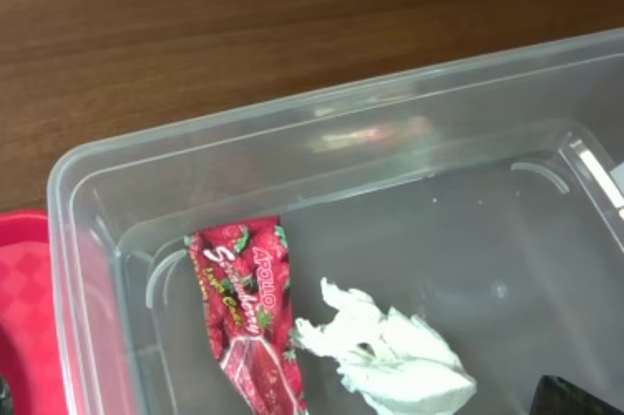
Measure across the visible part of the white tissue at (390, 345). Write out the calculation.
True span: about 5.0 cm
Edge pixels: (352, 391), (416, 315)
Span in pixels = sqrt((416 - 352)^2 + (391 - 315)^2) = 99 px
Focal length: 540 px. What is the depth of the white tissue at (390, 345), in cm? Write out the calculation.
Distance = focal length * true span / span in pixels = 540 * 5.0 / 99 = 27.3 cm
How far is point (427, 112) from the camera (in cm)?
27.3
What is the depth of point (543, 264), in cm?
32.3
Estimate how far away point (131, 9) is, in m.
0.396
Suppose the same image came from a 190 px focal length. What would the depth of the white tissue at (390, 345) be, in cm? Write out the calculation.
Distance = focal length * true span / span in pixels = 190 * 5.0 / 99 = 9.6 cm
